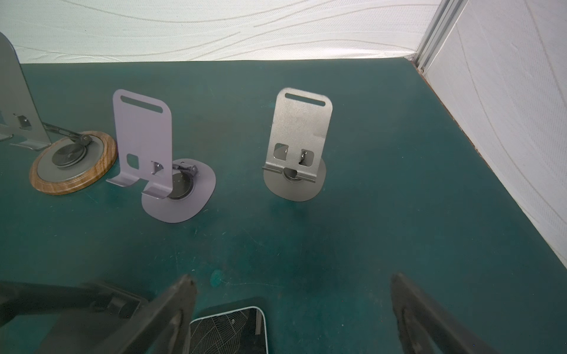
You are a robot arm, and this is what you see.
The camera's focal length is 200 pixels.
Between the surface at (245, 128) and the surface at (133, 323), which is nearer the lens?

The surface at (133, 323)

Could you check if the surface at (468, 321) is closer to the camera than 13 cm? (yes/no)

No

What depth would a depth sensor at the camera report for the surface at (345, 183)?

27.1 cm

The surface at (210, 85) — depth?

36.8 cm

